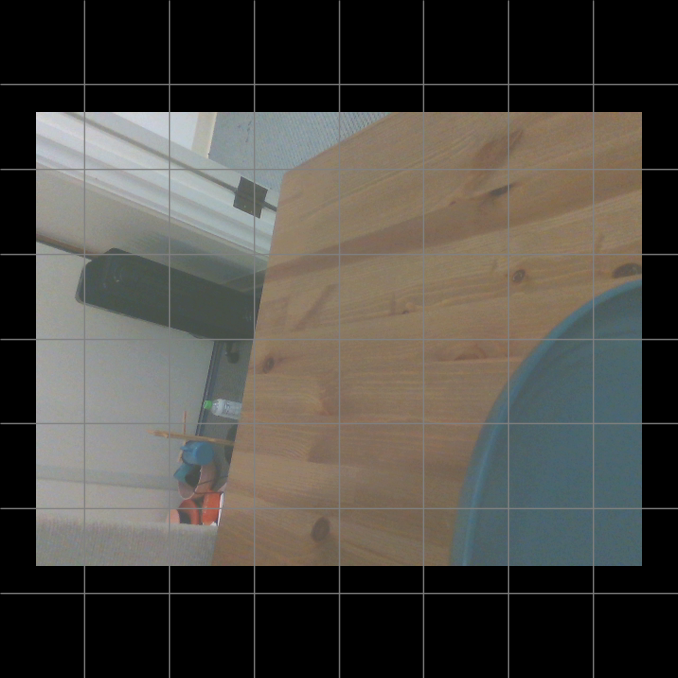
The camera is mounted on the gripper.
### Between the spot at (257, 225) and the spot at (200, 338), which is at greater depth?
spot at (200, 338)

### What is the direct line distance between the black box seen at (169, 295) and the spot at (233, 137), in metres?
1.38

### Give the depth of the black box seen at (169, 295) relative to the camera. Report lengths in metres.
2.00

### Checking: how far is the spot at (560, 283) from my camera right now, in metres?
0.40

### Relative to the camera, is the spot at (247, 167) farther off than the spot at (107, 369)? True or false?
true

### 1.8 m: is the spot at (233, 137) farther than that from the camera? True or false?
true

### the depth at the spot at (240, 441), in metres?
0.68

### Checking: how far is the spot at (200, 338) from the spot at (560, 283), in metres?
2.19

